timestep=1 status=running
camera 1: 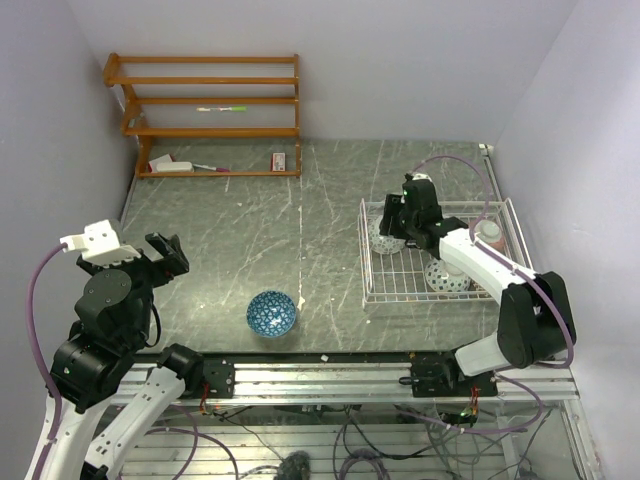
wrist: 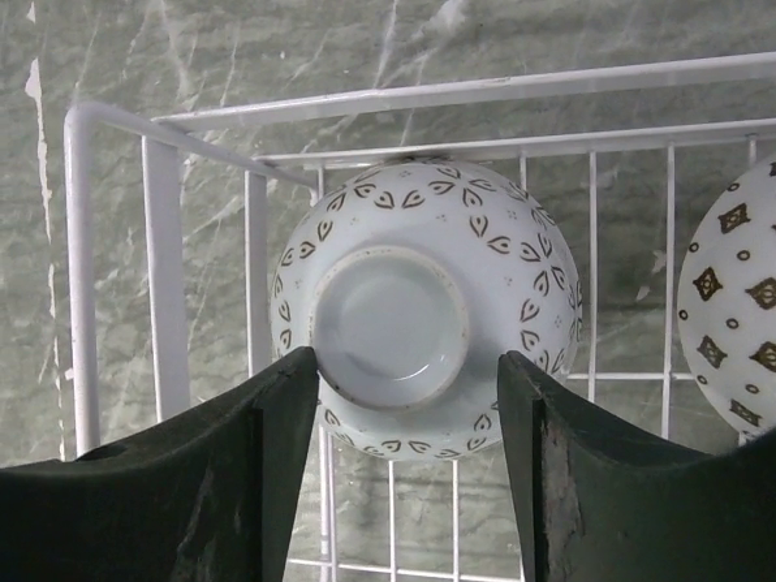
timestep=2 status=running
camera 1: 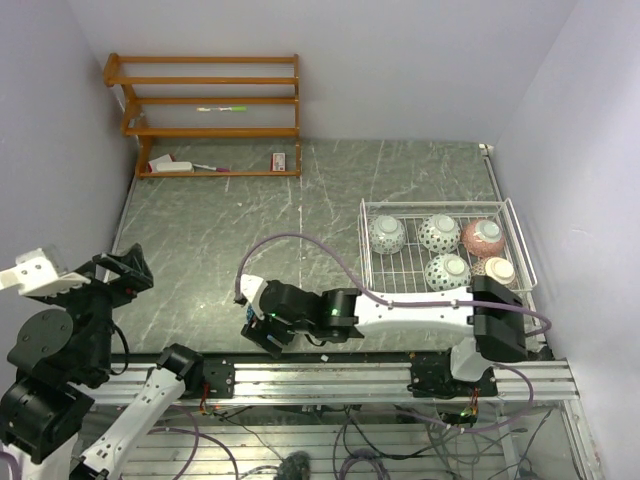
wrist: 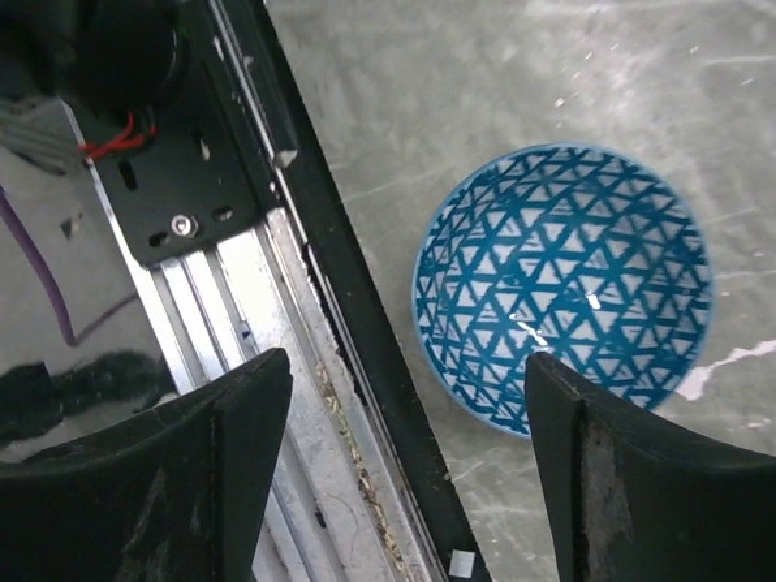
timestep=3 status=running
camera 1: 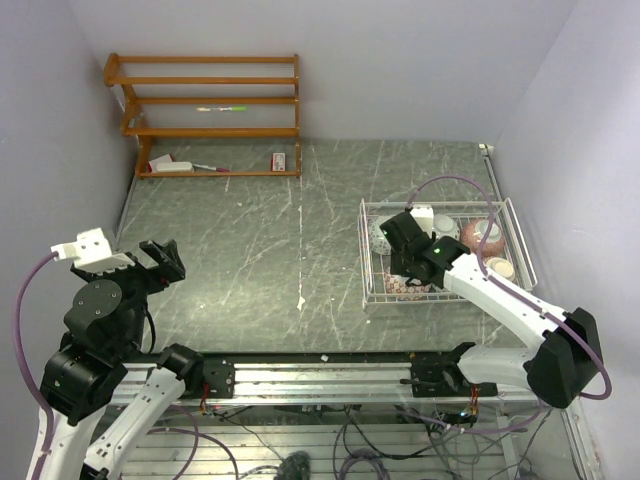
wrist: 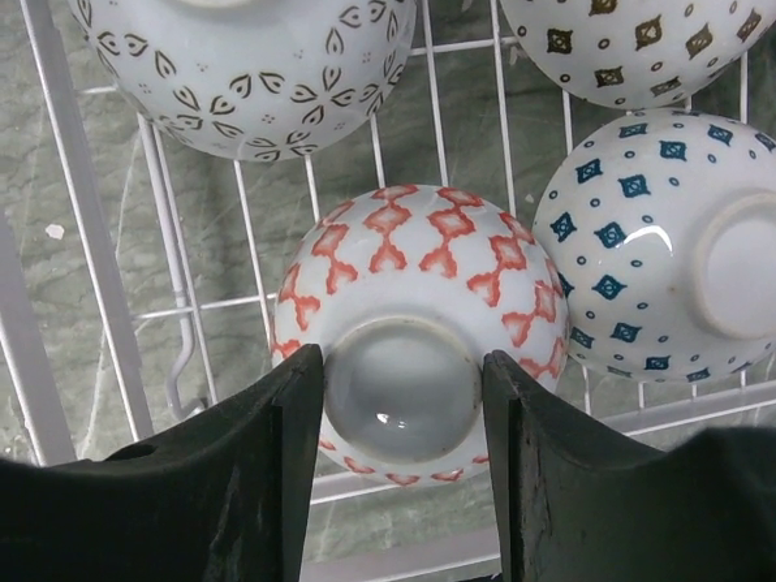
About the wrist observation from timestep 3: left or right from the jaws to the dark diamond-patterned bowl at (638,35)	right
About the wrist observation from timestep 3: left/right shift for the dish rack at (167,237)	left by 103mm
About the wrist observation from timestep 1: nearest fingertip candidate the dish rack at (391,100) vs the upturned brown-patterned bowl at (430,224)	the upturned brown-patterned bowl
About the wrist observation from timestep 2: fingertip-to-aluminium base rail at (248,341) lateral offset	left by 91mm
